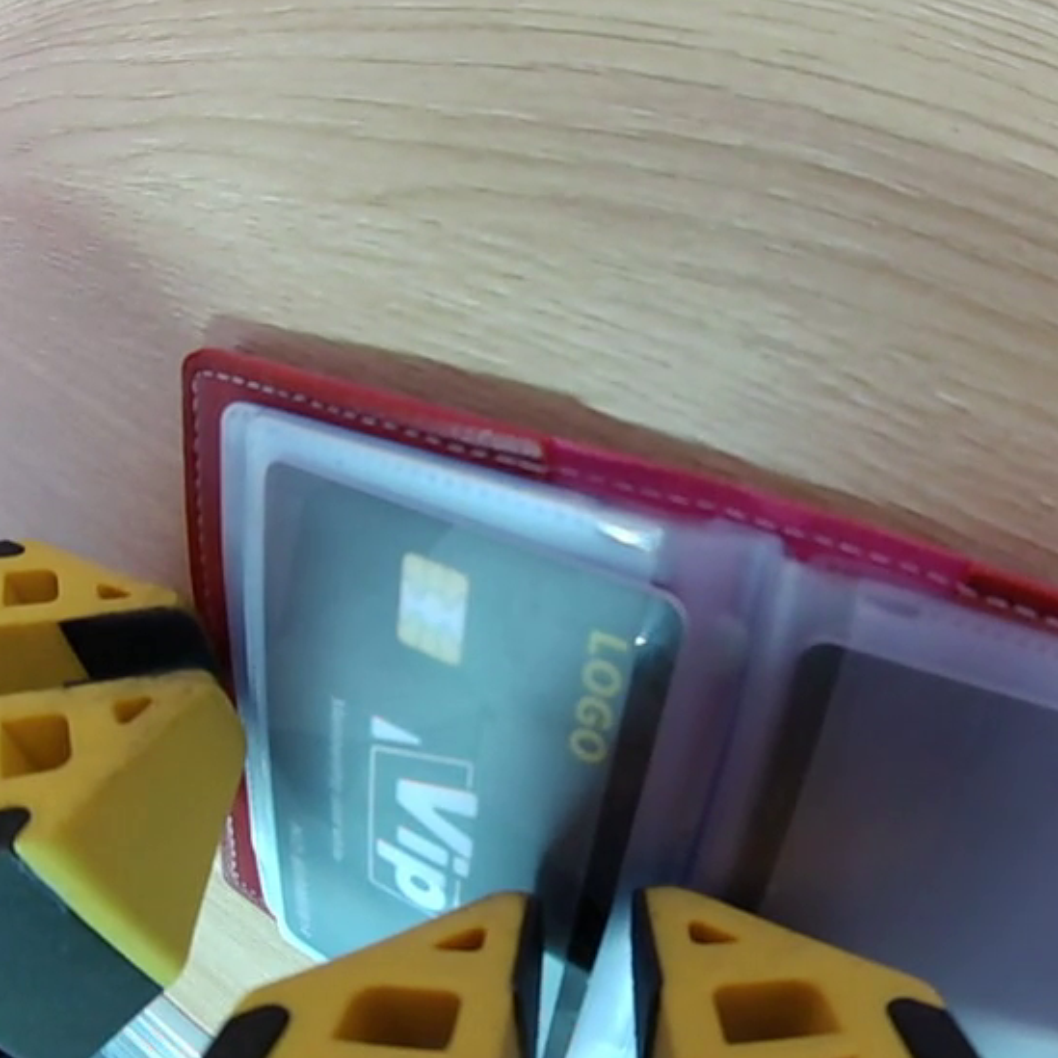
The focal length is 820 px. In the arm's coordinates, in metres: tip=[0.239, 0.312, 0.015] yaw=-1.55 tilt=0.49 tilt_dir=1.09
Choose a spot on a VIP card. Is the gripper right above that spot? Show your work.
VIP card: at (432, 742)
Spot straight below the gripper: (610, 905)
Error right in the image ≈ -0.024 m
Error up in the image ≈ 0.019 m
Image right, in the arm's axes = (cos(yaw), sin(yaw)) = (cos(-1.55), sin(-1.55)) = (0.021, -1.000)
Image up, in the arm's axes = (-sin(yaw), cos(yaw)) = (1.000, 0.021)
Move = error right × image right + error up × image up = -0.024 × (0.021, -1.000) + 0.019 × (1.000, 0.021) = (0.018, 0.024) m
Goal = tip + move = (0.239, 0.312) + (0.018, 0.024) = (0.257, 0.336) m
Distance to move = √(0.018² + 0.024²) = 0.030 m
Lined up (within 0.02 m)? 0.030 ≥ 0.02, so no
